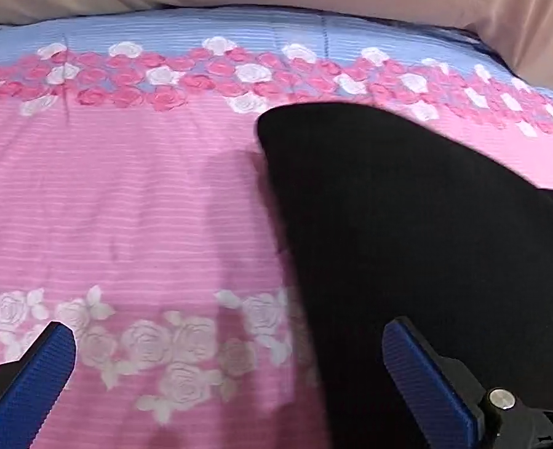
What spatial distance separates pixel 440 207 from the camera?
205 millimetres

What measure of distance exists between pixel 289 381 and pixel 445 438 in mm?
119

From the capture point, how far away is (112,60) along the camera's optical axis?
0.341 m

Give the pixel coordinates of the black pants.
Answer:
(432, 254)

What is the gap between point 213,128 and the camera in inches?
11.72

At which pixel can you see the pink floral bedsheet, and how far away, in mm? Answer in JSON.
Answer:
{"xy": [44, 211], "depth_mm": 216}

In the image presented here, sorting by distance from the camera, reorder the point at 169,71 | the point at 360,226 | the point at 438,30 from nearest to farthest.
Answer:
1. the point at 360,226
2. the point at 169,71
3. the point at 438,30

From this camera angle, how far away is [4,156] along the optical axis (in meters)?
0.237

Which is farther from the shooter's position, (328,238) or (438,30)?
(438,30)

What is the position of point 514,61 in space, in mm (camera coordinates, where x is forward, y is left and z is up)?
(495, -405, 259)

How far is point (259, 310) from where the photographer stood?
0.207 metres

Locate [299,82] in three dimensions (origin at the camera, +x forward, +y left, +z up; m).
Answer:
(0.368, -0.026, 0.145)

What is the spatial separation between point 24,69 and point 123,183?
221 millimetres

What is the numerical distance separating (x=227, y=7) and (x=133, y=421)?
469 millimetres

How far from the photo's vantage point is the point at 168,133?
0.284 meters

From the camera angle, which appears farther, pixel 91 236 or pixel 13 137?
pixel 13 137

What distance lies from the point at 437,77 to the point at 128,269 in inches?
17.02

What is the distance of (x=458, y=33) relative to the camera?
0.503 m

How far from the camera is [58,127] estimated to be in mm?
268
